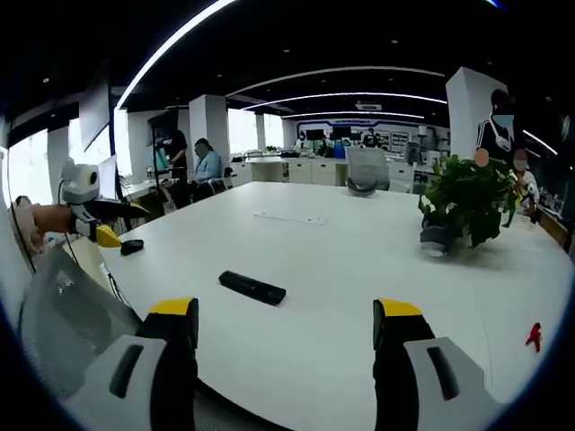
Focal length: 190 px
Prompt: How much distance separates the camera from the spot at (x=349, y=206) in centimeters? No need to be exact. Number only.
Response: 81

Prompt: Please report how much more distance separates the camera from the spot at (x=412, y=159) than from the spot at (x=284, y=347). Report lengths in centimeters. No need to be exact. Number only.
Response: 230

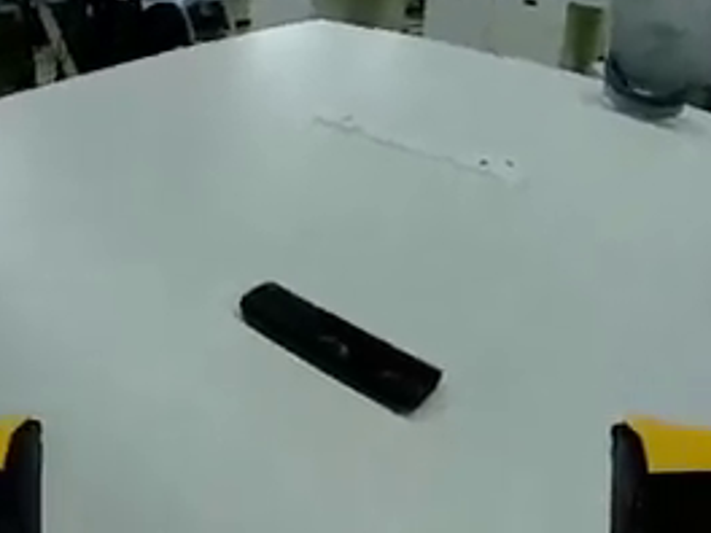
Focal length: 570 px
Prompt: How much distance separates the camera from the spot at (x=593, y=337) in centimeters? No need to be exact. Number only.
Response: 41

Prompt: Please report how much more distance separates the camera from the spot at (x=340, y=144) than from the spot at (x=639, y=329). Report lengths in centimeters. No need to be exact. Number only.
Response: 27

